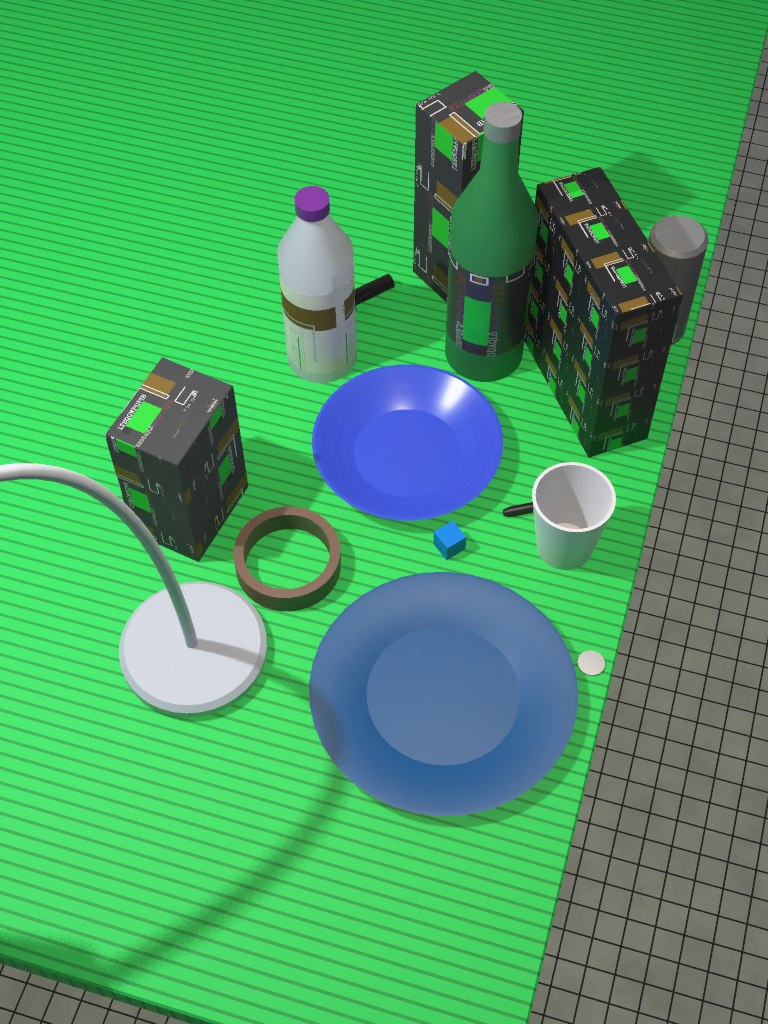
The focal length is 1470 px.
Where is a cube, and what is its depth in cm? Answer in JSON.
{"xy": [449, 540], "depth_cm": 129.0}
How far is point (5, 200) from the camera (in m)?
1.544
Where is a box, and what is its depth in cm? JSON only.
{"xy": [599, 311], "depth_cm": 122.3}
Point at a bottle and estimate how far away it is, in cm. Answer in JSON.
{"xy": [491, 257], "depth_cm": 126.4}
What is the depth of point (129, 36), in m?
1.683
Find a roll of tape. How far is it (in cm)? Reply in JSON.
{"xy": [283, 522], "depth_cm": 131.2}
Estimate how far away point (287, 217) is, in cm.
152.9
